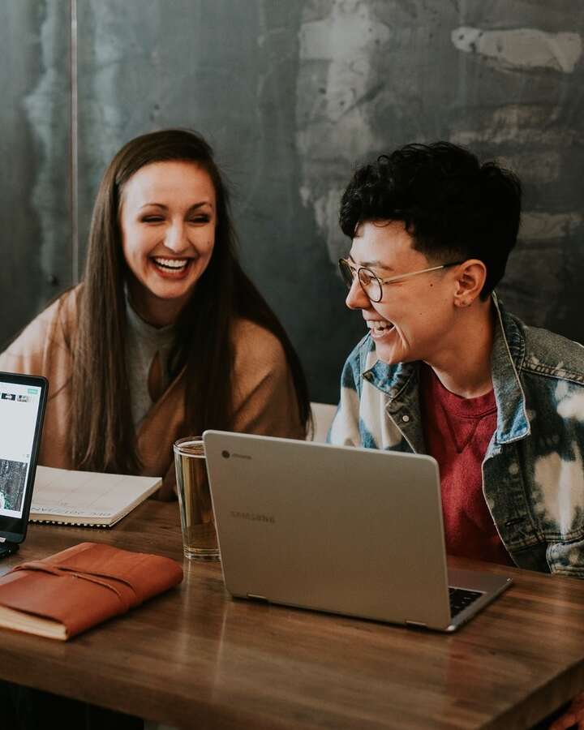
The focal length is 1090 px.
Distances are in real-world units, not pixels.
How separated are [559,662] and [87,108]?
7.31 ft

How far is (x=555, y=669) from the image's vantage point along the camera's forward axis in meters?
1.23

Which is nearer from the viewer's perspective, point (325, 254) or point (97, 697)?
point (97, 697)

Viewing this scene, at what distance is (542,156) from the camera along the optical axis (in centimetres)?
237

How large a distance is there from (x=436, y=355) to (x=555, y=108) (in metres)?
0.81

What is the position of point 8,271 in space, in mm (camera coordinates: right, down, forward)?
(-833, -275, 3215)

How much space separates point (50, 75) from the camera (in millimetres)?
3053

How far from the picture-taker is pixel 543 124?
7.73 feet

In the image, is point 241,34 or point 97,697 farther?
point 241,34

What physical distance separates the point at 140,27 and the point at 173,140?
0.66 m

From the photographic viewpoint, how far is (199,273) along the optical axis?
93.3 inches

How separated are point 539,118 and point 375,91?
411 mm

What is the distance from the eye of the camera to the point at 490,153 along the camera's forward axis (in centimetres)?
243

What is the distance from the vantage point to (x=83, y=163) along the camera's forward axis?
3.04m

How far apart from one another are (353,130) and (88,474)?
3.69 ft

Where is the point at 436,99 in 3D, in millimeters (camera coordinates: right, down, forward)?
(329, -603, 2484)

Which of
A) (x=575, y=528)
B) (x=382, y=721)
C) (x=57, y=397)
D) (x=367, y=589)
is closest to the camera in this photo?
(x=382, y=721)

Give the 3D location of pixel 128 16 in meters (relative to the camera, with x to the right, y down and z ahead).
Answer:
(-0.43, -0.92, 2.90)

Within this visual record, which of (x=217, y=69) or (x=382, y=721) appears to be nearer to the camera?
(x=382, y=721)

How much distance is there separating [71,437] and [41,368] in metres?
0.20

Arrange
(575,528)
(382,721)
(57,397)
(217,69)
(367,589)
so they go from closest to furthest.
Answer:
1. (382,721)
2. (367,589)
3. (575,528)
4. (57,397)
5. (217,69)

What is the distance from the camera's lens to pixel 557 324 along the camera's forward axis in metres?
2.43

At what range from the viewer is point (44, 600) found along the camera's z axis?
4.36 feet
